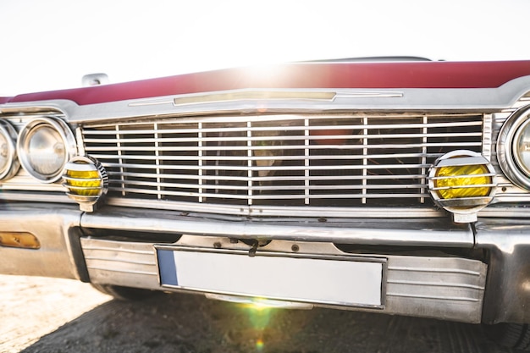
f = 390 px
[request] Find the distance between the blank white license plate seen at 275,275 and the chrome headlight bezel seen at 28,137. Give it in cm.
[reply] Approx. 79.1 cm.
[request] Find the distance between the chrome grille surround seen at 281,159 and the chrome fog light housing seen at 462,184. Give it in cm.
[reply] Approx. 39.3 cm.
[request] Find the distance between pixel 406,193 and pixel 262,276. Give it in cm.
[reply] Approx. 39.3 cm.
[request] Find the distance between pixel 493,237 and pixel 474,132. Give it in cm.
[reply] Approx. 23.0 cm.
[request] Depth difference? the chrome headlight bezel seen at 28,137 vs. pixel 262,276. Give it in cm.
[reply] Approx. 18.0 cm.
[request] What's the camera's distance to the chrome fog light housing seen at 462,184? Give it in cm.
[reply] Approx. 81.7 cm.
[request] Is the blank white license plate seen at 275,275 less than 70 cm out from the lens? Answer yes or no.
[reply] No.
